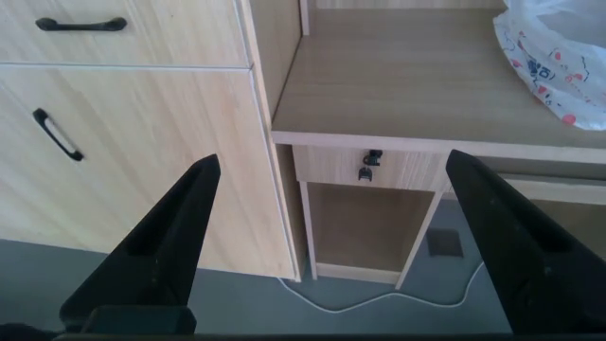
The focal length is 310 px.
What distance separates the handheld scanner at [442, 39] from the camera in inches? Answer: handheld scanner not found
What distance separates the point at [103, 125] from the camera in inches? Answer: 20.5 inches
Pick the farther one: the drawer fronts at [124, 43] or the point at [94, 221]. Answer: the point at [94, 221]
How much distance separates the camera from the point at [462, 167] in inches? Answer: 4.8 inches
